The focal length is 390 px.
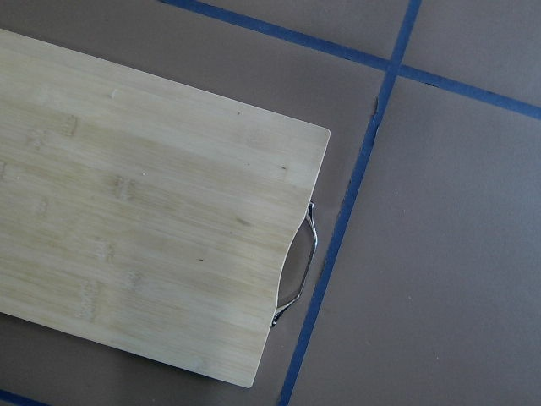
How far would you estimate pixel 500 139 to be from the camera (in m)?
0.346

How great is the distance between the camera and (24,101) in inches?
13.21

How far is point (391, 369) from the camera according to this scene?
0.355 m

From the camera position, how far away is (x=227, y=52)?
1.129ft

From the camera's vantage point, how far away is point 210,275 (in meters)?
0.339

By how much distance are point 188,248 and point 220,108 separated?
123 mm

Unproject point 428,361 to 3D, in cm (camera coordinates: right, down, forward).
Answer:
(14.2, 14.5, 35.5)

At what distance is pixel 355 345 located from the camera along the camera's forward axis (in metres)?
0.355

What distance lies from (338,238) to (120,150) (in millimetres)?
205

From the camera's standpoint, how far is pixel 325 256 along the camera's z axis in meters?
0.350

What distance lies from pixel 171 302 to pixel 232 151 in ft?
0.462

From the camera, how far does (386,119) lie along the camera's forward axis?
1.134 ft

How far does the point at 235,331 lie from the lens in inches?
13.47

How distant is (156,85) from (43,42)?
106mm

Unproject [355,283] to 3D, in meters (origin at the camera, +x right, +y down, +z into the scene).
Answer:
(0.076, 0.074, 0.352)

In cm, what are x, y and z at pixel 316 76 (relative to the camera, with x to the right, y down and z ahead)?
(4.0, -11.0, 34.4)

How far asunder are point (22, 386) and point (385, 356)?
1.089 feet

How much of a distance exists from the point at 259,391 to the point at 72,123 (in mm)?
289
